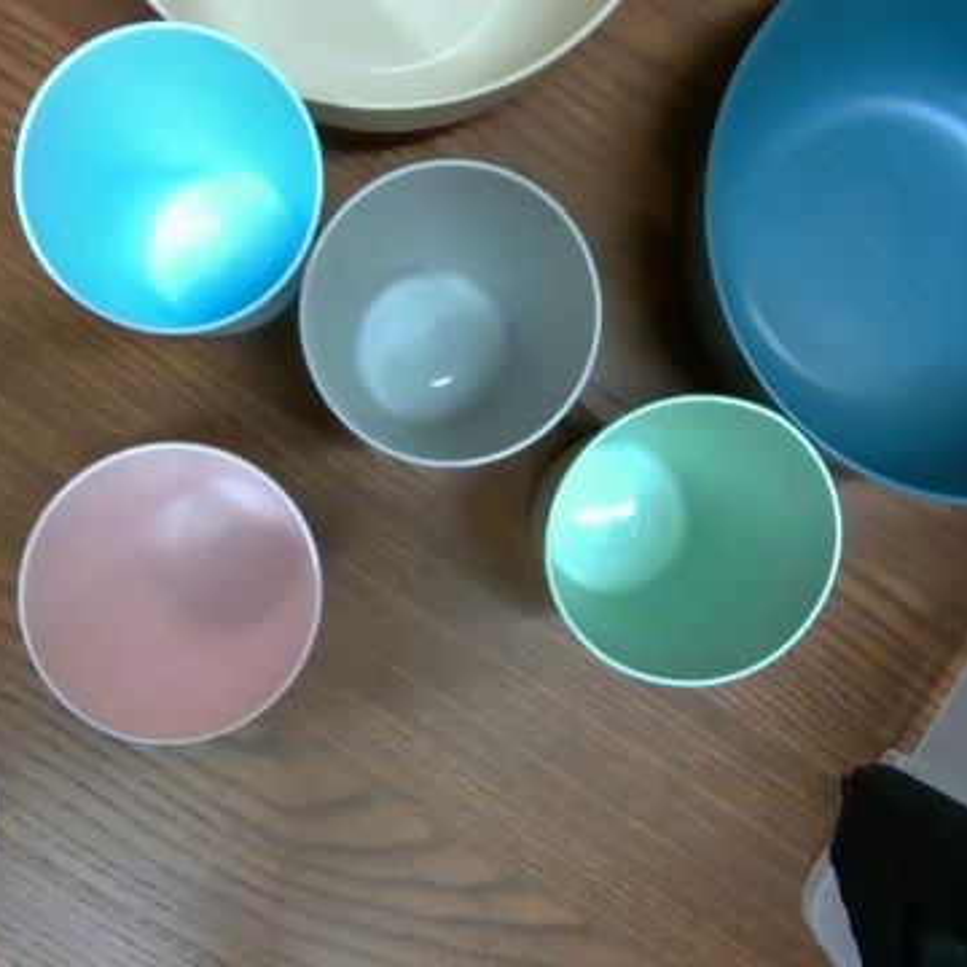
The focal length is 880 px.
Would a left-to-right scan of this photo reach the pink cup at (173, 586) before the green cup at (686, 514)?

Yes.

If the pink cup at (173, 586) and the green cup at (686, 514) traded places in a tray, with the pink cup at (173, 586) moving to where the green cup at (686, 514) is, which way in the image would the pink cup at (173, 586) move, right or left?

Right.

